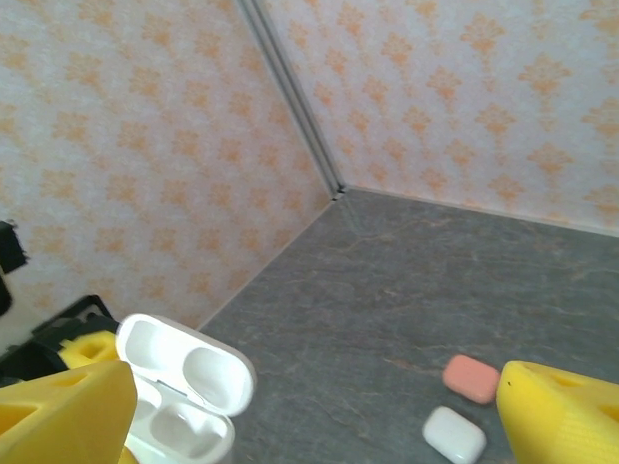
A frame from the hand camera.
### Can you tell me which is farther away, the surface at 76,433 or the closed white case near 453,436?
The closed white case near 453,436.

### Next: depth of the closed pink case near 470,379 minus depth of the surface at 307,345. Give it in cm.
-16.9cm.

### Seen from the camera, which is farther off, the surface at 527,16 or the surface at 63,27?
The surface at 63,27.

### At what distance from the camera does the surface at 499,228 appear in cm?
62.4cm.

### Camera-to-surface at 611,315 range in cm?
44.6cm.

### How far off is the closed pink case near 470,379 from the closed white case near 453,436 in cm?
6.7cm.

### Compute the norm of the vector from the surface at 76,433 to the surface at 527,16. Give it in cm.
56.8cm.

